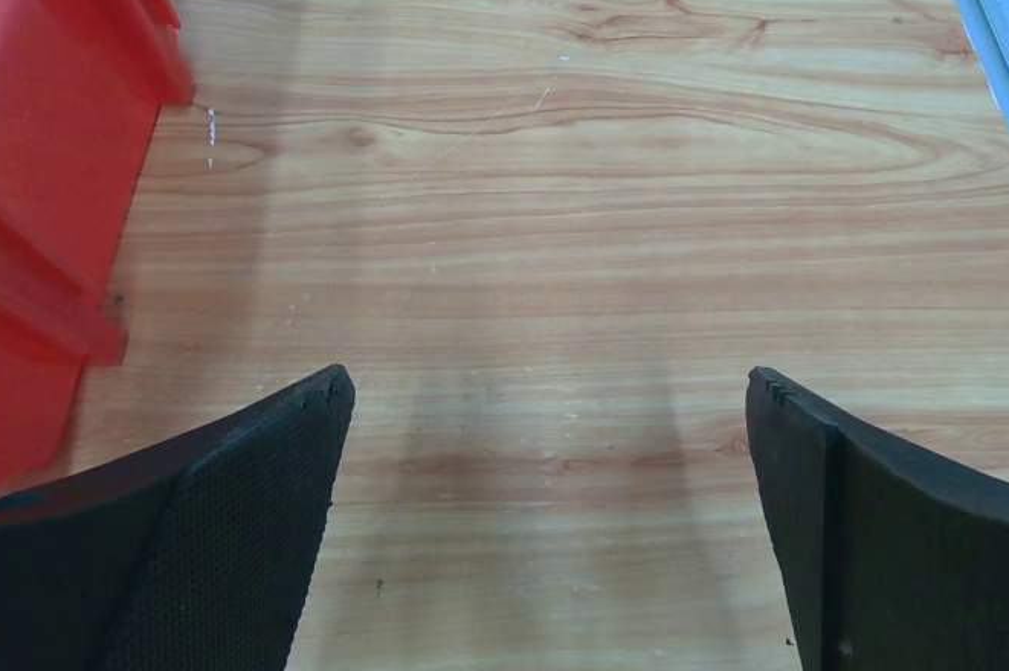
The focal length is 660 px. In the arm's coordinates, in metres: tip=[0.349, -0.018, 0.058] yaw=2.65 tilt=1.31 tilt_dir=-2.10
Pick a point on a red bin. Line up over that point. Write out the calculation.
Red bin: pixel (57, 57)
Spot straight below the gripper: (528, 436)
Offset right in the picture: about -0.120 m
Offset up in the picture: about 0.069 m
Picture right, in the arm's axes = (cos(yaw), sin(yaw)) = (cos(2.65), sin(2.65)) = (-0.882, 0.472)
Picture up, in the arm's axes = (-sin(yaw), cos(yaw)) = (-0.472, -0.882)
Move = offset right * picture right + offset up * picture up = -0.120 * (-0.882, 0.472) + 0.069 * (-0.472, -0.882) = (0.073, -0.117) m
Target = tip + move = (0.349, -0.018) + (0.073, -0.117) = (0.422, -0.135) m
Distance to move = sqrt(0.073^2 + (-0.117)^2) = 0.138 m
Lined up already (within 0.02 m)? 0.138 >= 0.02, so no
